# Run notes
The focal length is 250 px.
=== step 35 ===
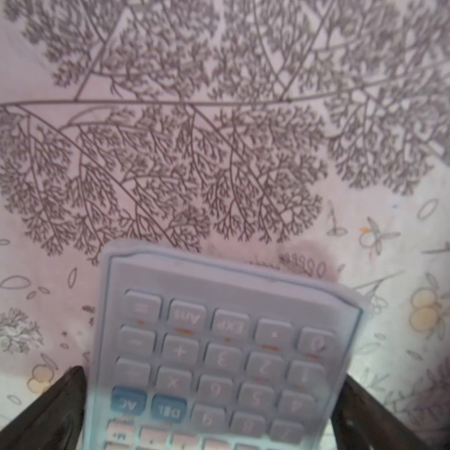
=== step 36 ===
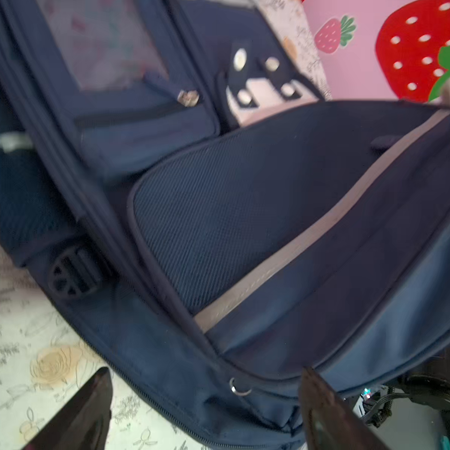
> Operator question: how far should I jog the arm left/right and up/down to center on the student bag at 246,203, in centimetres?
3.0 cm right and 2.8 cm up, roughly.
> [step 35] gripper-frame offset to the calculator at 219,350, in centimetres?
I'd say 0.5 cm right, 2.4 cm up and 0.7 cm back.
